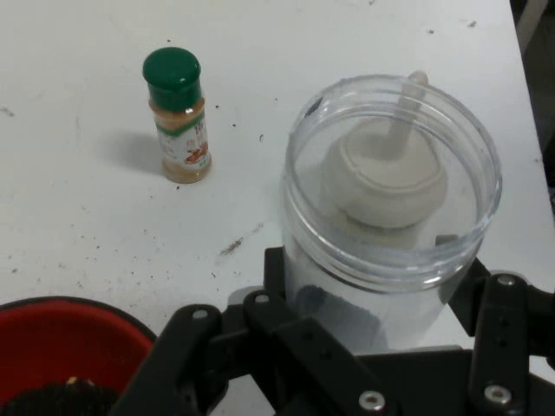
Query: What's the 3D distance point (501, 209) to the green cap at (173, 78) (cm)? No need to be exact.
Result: Approximately 26 cm.
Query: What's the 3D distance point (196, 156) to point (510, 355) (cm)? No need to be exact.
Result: Approximately 30 cm.
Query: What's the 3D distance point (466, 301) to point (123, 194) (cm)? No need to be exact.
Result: Approximately 30 cm.
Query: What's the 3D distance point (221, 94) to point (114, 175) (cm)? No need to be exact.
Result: Approximately 12 cm.
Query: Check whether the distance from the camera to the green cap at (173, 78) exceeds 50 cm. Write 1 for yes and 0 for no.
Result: 0
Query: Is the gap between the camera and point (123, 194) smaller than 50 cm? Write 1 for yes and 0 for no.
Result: 1
